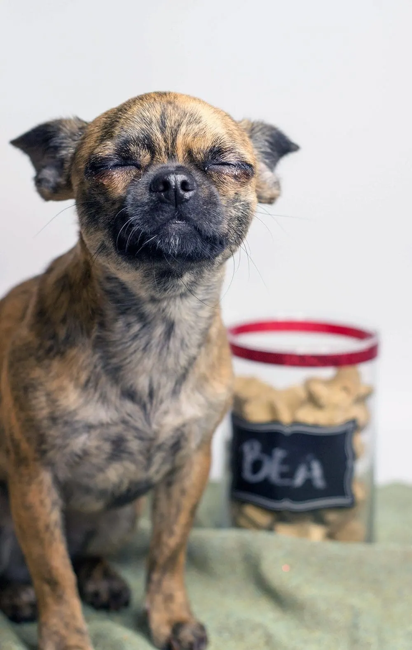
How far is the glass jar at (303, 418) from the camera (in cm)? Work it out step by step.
Edges: (310, 320), (310, 541)
Real size ≈ 15.9 cm
Size in the image = 541 - 320 = 221 px
Focal length ≈ 1250 px
Depth = focal length × real size / size in the image = 1250 × 15.9 / 221 = 89.9 cm
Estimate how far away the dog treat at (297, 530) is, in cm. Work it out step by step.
Edges: (275, 524), (326, 535)
Real size ≈ 3.7 cm
Size in the image = √((326 - 275)² + (535 - 524)²) = 52 px
Depth = focal length × real size / size in the image = 1250 × 3.7 / 52 = 88.9 cm
